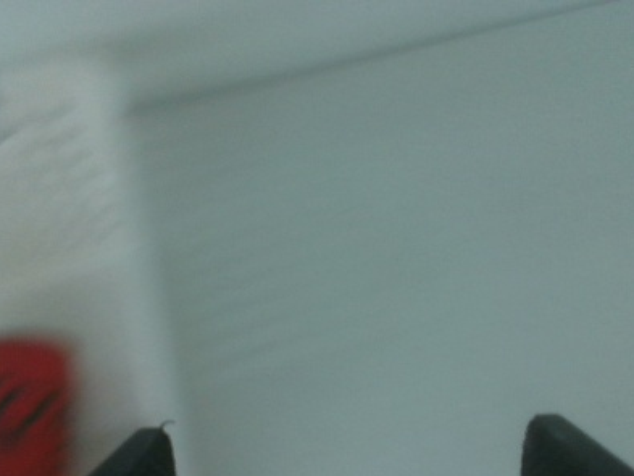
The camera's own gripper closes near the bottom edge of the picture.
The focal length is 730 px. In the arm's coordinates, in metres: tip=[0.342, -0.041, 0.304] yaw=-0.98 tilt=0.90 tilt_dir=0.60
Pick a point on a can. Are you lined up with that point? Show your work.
Can: pixel (10, 436)
Where the gripper would land, going straight down: below the picture
Gap right in the picture ~ -0.166 m
Gap up in the picture ~ 0.091 m
Picture right, in the arm's axes = (cos(yaw), sin(yaw)) = (cos(-0.98), sin(-0.98)) = (0.557, -0.830)
Picture up, in the arm's axes = (-sin(yaw), cos(yaw)) = (0.830, 0.557)
Move = gap right * picture right + gap up * picture up = -0.166 * (0.557, -0.830) + 0.091 * (0.830, 0.557) = (-0.017, 0.188) m
Target = tip + move = (0.342, -0.041) + (-0.017, 0.188) = (0.325, 0.147) m
Length of the move = sqrt((-0.017)**2 + 0.188**2) = 0.189 m
Lined up (within 0.02 m)? 0.189 >= 0.02, so no
